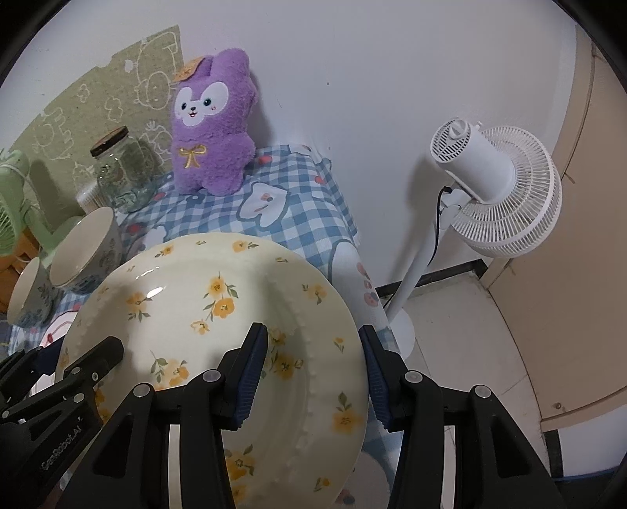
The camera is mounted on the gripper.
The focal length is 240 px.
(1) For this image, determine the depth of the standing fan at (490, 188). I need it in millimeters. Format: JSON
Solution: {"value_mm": 320}
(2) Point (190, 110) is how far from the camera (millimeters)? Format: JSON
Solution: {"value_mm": 237}
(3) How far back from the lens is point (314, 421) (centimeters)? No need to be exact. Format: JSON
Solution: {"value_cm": 8}
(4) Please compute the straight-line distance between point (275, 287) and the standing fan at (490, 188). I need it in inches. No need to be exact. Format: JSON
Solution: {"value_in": 16}
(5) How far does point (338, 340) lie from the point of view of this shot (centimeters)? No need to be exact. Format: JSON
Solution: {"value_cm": 11}
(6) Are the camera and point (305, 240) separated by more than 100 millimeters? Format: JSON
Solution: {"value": true}
